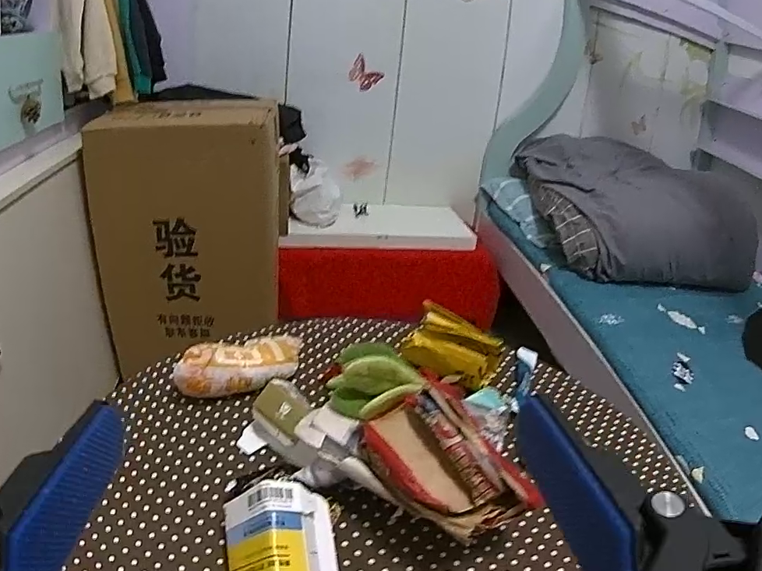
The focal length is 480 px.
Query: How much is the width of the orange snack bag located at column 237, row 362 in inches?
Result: Approx. 1.8 inches
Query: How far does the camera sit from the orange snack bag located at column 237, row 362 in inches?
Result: Approx. 16.4 inches
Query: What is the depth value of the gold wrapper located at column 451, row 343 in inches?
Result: Approx. 17.7 inches
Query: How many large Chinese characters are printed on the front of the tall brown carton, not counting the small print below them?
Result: There are two large characters on the front of the carton.
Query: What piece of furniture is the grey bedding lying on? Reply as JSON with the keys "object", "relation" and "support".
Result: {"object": "grey bedding", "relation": "on", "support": "bed"}
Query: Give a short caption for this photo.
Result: Pile of packaging on a polka-dot surface
